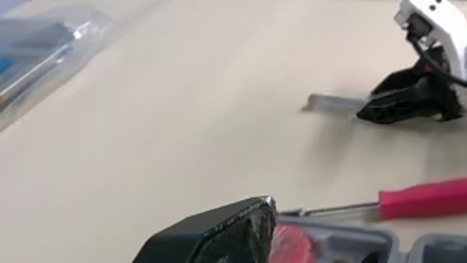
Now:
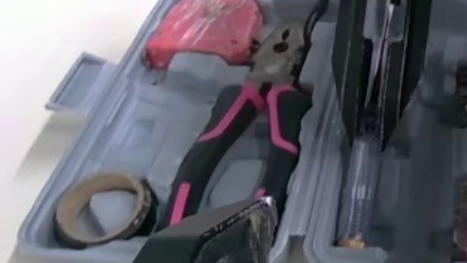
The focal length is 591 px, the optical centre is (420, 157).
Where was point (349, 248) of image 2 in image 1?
out of view
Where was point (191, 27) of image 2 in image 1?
hidden
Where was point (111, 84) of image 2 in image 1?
out of view
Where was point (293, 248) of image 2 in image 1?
out of view
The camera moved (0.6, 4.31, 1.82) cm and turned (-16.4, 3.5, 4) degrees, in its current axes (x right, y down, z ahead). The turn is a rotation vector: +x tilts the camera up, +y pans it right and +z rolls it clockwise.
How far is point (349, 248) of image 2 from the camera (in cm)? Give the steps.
Same point in image 1: out of view, so can't triangulate
Estimated depth ≈ 24.5 cm
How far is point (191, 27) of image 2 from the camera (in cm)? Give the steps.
Same point in image 1: hidden, so can't triangulate
Estimated depth ≈ 33.9 cm
